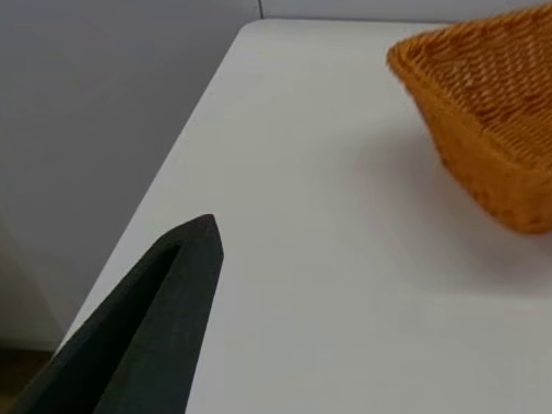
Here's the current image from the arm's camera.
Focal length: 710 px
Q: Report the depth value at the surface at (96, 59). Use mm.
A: 869
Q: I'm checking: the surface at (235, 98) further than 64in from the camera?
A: no
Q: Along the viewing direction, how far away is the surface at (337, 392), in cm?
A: 39.8
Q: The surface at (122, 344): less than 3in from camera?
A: no
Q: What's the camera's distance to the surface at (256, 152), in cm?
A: 59.4
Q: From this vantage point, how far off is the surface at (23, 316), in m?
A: 1.291
